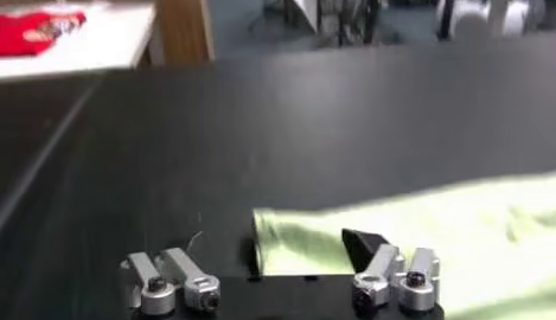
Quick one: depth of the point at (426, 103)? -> 46.7 cm.
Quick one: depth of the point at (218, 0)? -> 417.7 cm.
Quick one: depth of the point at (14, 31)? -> 72.4 cm.
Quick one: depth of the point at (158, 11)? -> 107.9 cm.
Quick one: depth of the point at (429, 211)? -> 29.7 cm.
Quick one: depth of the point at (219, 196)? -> 34.6 cm.
